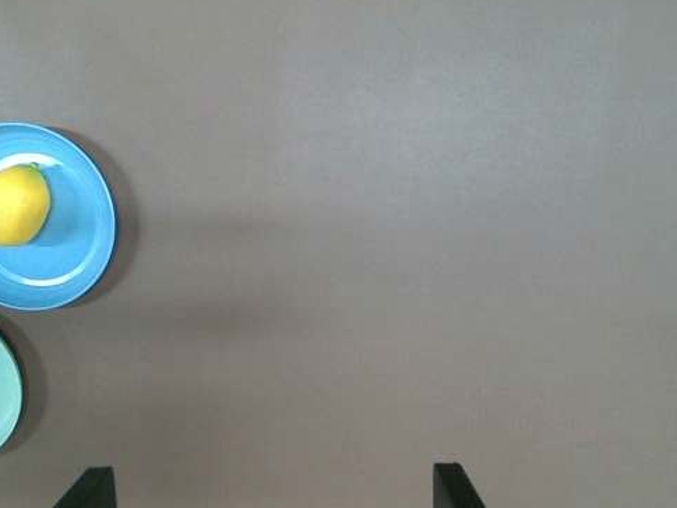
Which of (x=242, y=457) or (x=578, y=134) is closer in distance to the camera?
(x=578, y=134)

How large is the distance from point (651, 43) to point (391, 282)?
353 mm

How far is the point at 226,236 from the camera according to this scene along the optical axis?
1.924 ft

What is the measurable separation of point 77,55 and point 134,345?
0.32m

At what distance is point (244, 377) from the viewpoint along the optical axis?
61.0cm

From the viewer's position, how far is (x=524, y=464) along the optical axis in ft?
2.05

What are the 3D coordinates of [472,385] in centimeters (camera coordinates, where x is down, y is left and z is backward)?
(15.0, -15.1, -61.2)

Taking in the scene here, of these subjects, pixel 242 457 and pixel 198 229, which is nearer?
pixel 198 229

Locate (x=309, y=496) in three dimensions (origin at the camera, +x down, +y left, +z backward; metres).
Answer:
(0.289, 0.035, -0.631)

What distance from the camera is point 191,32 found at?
0.56 metres

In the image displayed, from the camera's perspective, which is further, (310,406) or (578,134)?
(310,406)

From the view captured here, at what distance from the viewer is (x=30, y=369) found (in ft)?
2.00

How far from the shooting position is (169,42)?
55.7 centimetres

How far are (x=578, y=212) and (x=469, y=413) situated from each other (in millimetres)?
251

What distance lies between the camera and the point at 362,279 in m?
0.59

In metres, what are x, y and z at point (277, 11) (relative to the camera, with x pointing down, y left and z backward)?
(-0.245, 0.063, -0.554)

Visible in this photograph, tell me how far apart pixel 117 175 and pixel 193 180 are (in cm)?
8.3

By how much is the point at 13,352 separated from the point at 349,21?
0.53m

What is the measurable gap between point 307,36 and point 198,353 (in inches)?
14.25

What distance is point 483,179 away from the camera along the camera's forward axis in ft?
1.90

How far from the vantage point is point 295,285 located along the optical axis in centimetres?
59.5
